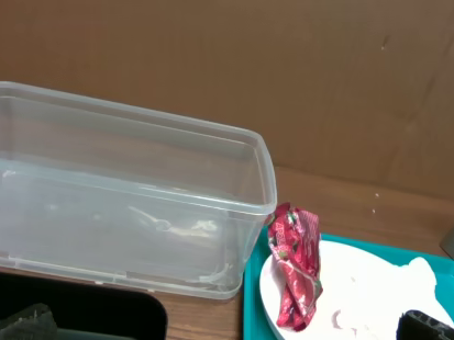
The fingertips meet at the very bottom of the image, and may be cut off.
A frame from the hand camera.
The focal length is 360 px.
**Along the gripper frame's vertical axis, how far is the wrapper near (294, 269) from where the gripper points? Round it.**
down 14 cm

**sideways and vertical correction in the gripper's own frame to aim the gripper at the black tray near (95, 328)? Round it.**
left 10 cm; down 13 cm

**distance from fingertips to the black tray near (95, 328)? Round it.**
21 cm

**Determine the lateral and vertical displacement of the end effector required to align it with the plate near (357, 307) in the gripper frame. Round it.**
right 13 cm; down 18 cm

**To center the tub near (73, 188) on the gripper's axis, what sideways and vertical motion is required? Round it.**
left 11 cm; down 4 cm

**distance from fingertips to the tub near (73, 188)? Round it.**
21 cm

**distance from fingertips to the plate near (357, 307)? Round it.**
30 cm

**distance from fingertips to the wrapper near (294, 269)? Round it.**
25 cm

